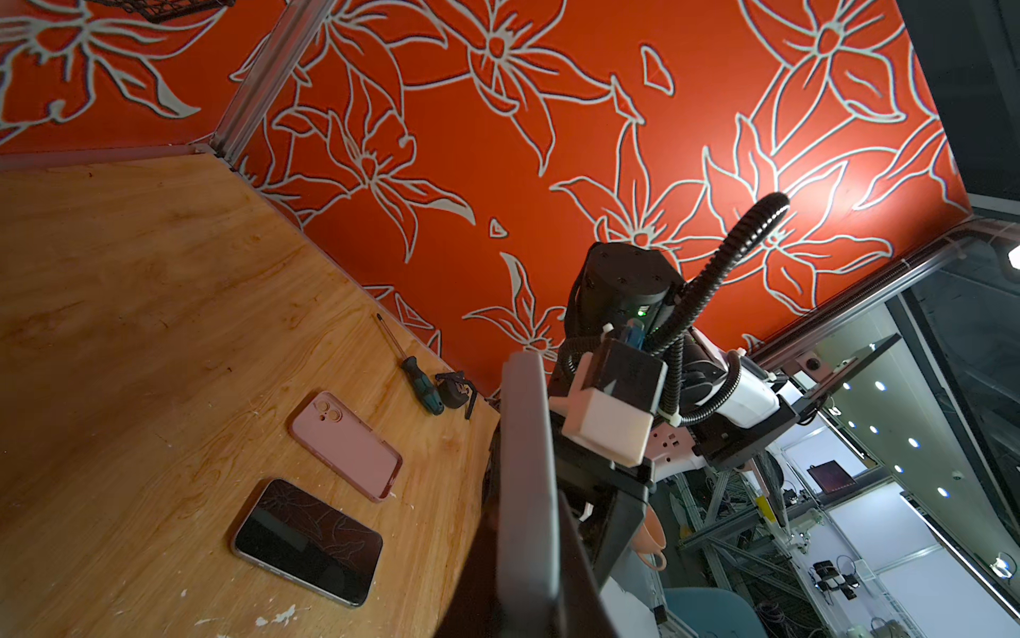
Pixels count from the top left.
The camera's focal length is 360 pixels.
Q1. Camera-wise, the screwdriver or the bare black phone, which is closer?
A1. The bare black phone.

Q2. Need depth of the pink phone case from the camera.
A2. ~0.465 meters.

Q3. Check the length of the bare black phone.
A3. ~0.146 meters.

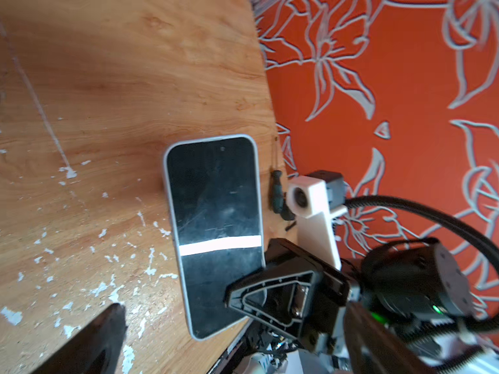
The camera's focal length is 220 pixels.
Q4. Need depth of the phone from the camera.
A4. ~0.159 meters.

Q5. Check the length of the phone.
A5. ~0.147 meters.

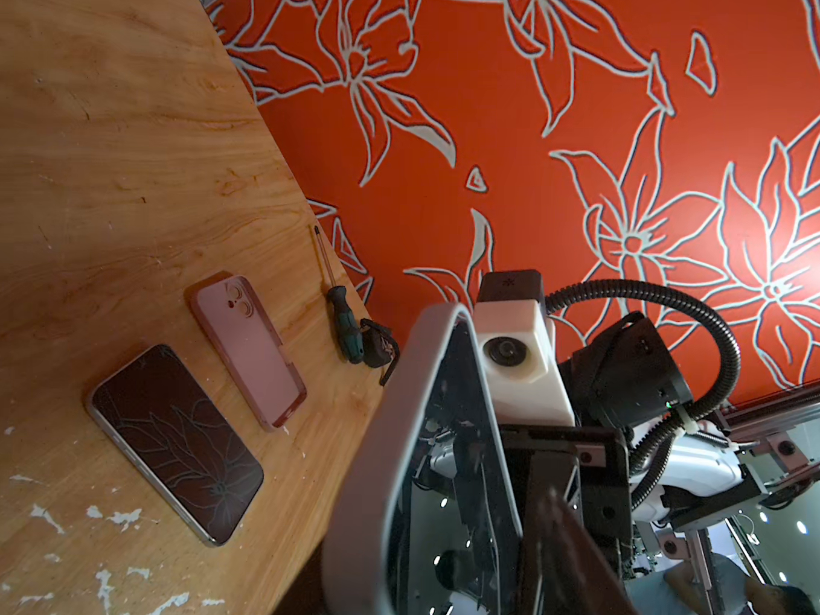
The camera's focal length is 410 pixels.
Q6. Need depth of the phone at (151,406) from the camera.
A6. ~0.301 meters.

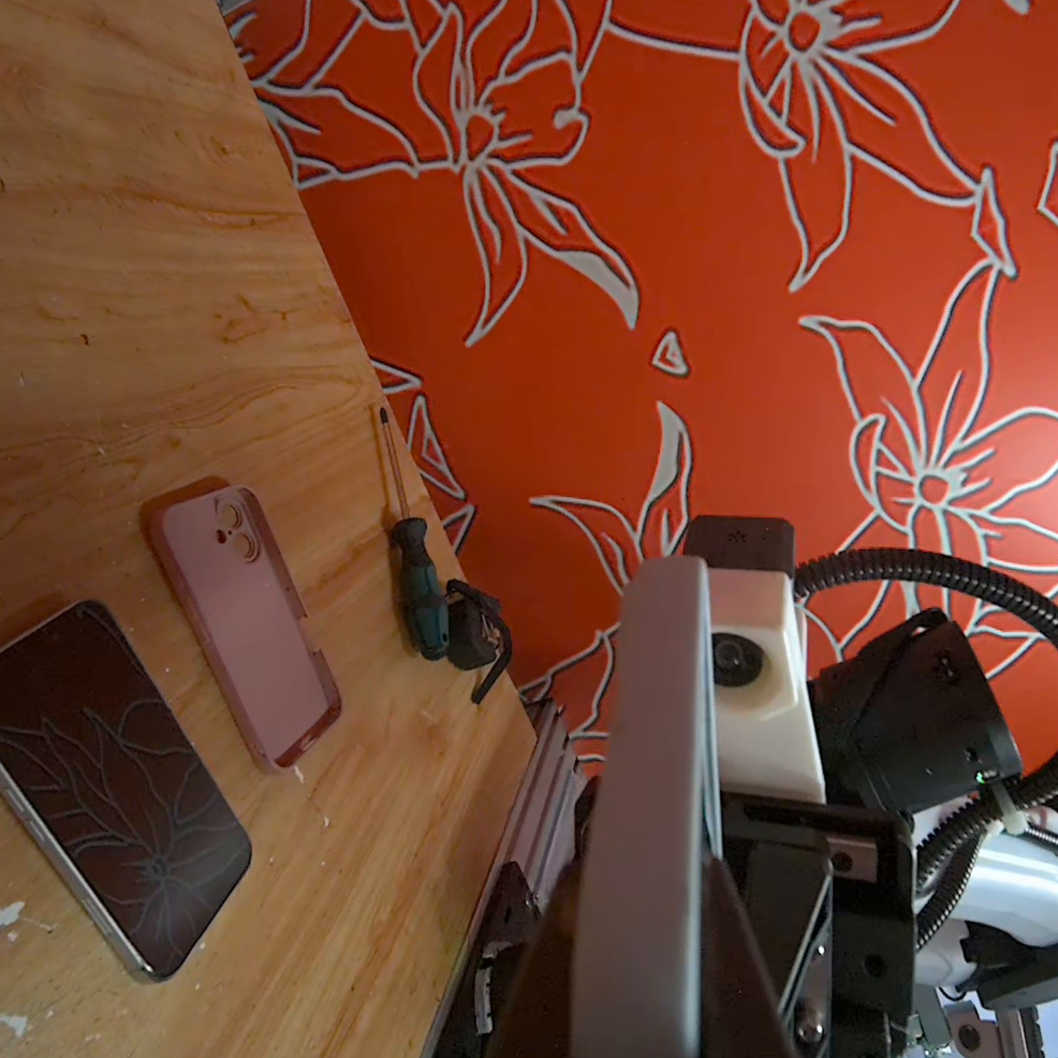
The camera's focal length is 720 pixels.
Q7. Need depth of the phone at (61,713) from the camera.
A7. ~0.296 meters.

